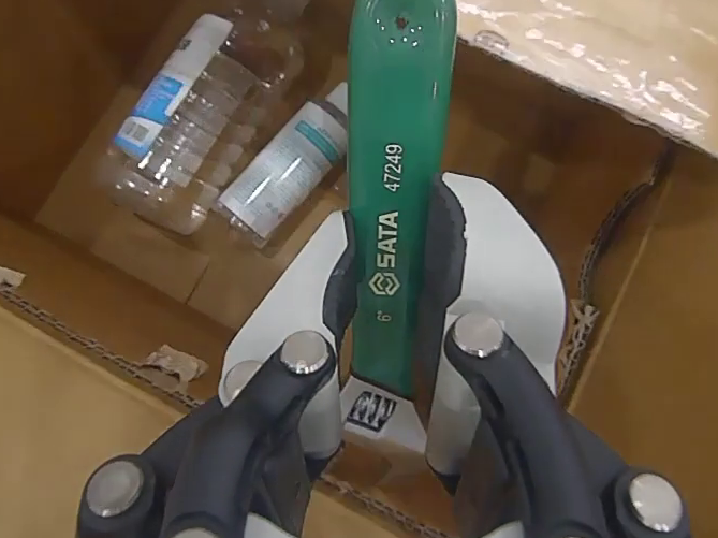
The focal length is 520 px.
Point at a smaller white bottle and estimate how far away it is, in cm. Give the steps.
Position in the image: (287, 163)
Edges: (272, 137), (320, 182)
Apparent span = sqrt((320 - 272)^2 + (182 - 137)^2) = 66 px
Physical span: about 3.8 cm
Depth = focal length * physical span / apparent span = 520 * 3.8 / 66 = 29.9 cm
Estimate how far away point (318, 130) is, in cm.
30.3
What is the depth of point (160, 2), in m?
0.325
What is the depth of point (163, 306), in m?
0.279
